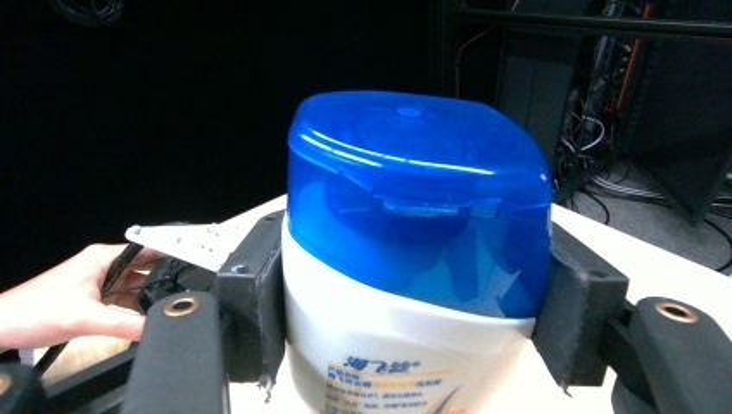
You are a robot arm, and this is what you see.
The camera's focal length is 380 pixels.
I need to know which is nearer the camera, the spot at pixel <472, 268> or the spot at pixel <546, 43>.
Answer: spot at pixel <472, 268>
I need to know which is nearer the camera, the spot at pixel <675, 282> or the spot at pixel <649, 104>.
Answer: spot at pixel <675, 282>
I need to know which is nearer the camera, the spot at pixel <475, 71> or the spot at pixel <256, 138>.
Answer: spot at pixel <256, 138>
Work out how far the spot at pixel <460, 314> is from the camera's viewpoint. [meters] Number only.
Answer: 0.068
how far apart the spot at pixel <649, 104> and the spot at pixel <675, 282>
[meters] Number only.
Answer: 1.483
How far is the spot at pixel <460, 314> located from the spot at pixel <546, 43>? [meters] Number only.
Answer: 1.376
